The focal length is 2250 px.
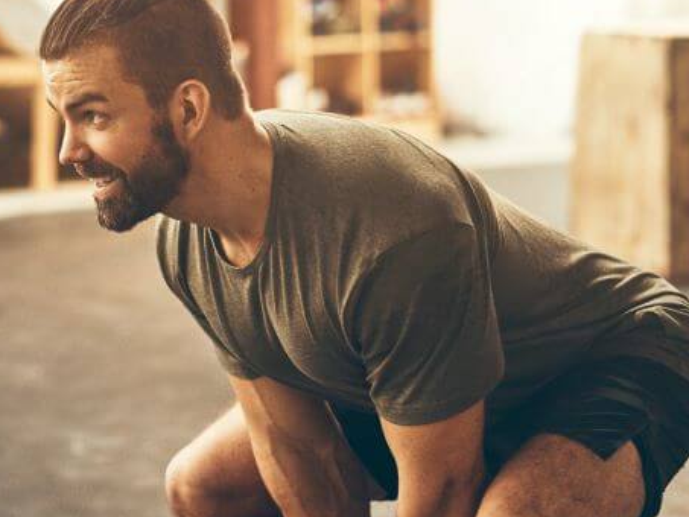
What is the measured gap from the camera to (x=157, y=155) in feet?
7.51

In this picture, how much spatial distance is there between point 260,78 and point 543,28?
5.00 feet

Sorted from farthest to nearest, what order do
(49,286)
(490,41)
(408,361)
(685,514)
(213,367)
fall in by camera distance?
(490,41)
(49,286)
(213,367)
(685,514)
(408,361)

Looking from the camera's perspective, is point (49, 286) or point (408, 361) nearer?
point (408, 361)

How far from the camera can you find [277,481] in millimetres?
2526

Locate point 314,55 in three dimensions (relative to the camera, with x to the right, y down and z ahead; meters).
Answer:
(-0.14, -0.95, 10.59)

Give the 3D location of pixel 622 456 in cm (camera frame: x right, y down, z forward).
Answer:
(30, 21, 247)

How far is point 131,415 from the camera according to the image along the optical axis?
5200 mm

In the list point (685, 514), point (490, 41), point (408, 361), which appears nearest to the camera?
point (408, 361)

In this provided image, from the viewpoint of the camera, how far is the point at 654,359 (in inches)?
99.8

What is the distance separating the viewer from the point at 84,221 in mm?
8337

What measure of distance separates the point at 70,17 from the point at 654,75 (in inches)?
183

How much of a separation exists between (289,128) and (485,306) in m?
0.28

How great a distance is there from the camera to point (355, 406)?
2486 millimetres

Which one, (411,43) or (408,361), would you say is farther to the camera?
(411,43)

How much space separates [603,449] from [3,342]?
3.85m

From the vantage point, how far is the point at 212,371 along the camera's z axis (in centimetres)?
571

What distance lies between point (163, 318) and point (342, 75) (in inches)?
172

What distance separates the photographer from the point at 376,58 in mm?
10506

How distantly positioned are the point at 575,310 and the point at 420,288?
0.31m

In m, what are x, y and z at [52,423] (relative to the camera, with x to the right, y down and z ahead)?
(-0.67, 0.38, 5.13)

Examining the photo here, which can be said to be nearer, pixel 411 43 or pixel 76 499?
pixel 76 499

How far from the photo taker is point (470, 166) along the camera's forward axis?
9.36 meters
